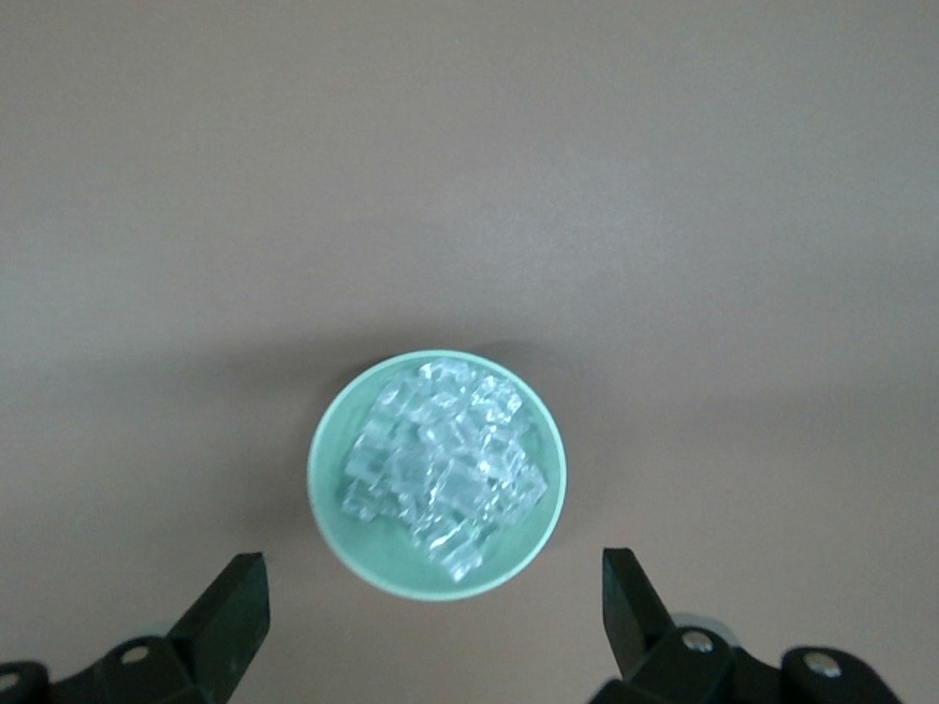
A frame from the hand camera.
* **object width the ice at (437, 462):** 0.104 metres
* **line length the bowl at (376, 549) to the ice at (437, 462):** 0.060 metres
